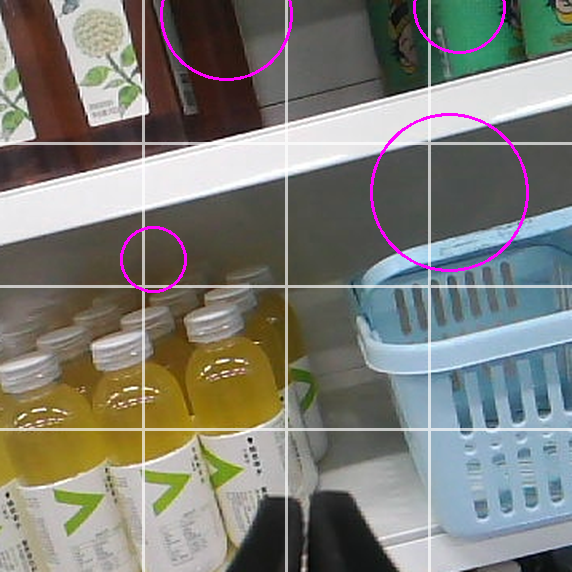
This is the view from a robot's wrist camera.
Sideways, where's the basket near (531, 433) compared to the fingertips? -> 15.0 centimetres to the right.
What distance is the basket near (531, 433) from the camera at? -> 50.3 centimetres.
